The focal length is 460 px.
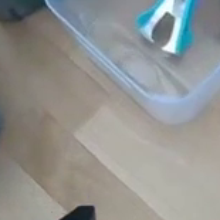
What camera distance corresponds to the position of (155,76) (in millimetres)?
388

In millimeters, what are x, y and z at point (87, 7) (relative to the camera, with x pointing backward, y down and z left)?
(-417, -89, 19)

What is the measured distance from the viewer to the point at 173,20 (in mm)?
395

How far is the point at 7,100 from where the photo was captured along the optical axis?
404 mm

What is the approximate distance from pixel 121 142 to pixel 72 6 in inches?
5.13

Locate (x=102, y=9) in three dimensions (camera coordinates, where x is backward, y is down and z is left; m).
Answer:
(-0.414, -0.088, 0.005)

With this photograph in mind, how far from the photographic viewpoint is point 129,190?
361 mm

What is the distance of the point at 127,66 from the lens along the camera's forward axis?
15.51 inches

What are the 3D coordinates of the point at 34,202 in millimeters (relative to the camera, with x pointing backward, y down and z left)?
(-371, 74, 60)

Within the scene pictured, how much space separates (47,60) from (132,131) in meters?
0.100

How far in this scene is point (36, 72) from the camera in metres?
0.408

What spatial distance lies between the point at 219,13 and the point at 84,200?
0.636 feet

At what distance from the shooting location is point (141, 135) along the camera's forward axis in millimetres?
375

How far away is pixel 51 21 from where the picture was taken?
1.386 ft

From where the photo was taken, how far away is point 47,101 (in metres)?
0.398
